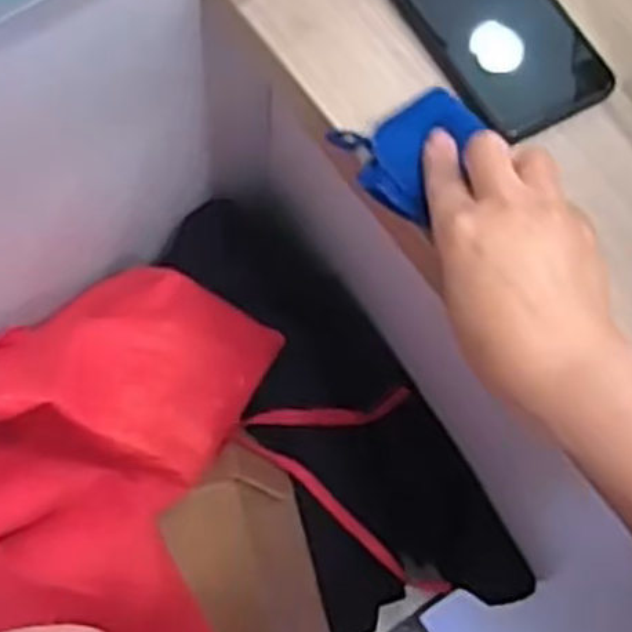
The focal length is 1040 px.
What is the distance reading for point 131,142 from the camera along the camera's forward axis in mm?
679

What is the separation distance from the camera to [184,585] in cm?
68.5

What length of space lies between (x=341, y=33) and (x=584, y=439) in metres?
0.26

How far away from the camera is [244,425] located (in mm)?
755

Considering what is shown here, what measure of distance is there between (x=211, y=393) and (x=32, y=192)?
17.4cm

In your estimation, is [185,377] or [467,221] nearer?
[467,221]

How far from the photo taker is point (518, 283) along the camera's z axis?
1.429 feet

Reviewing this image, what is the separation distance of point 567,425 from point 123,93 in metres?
0.35

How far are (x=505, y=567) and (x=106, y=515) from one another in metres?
0.33

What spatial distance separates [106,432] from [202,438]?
0.07 metres

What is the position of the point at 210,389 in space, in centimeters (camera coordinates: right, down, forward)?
(-7.0, 4.9, 68.8)

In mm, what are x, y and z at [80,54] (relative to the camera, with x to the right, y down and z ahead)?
(-129, -143, 563)

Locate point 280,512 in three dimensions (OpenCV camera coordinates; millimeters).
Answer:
(-25, 138, 733)

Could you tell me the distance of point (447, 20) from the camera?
0.66 metres

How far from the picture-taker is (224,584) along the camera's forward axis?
70.0cm

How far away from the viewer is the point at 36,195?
66.2 cm

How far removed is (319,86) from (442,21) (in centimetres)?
16.1

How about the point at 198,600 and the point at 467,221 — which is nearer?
the point at 467,221

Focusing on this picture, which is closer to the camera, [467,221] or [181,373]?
[467,221]

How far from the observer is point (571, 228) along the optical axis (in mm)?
451

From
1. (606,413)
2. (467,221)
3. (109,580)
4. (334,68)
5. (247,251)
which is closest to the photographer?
(606,413)

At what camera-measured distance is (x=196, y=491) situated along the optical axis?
0.69m

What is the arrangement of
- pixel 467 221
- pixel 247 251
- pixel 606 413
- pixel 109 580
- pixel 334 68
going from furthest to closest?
pixel 247 251
pixel 109 580
pixel 334 68
pixel 467 221
pixel 606 413
